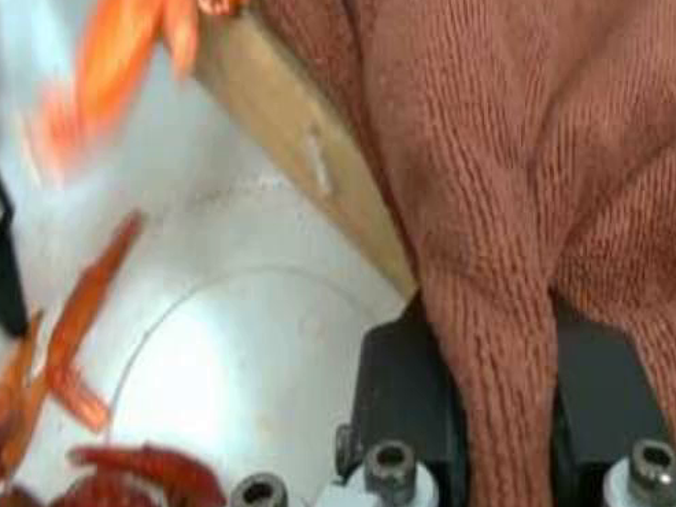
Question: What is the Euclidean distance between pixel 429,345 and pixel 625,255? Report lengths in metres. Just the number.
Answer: 0.045

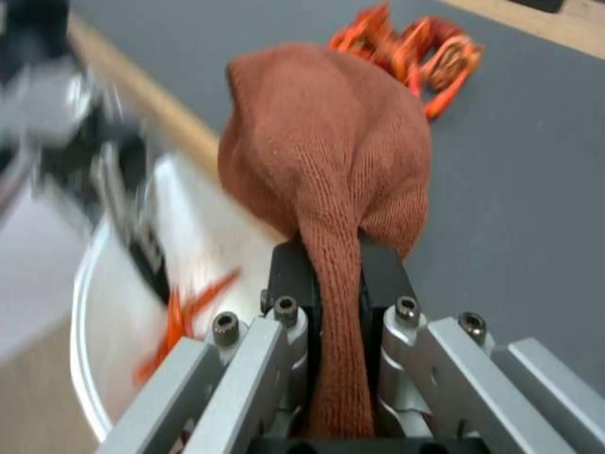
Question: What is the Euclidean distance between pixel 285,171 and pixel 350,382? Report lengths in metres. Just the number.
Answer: 0.059

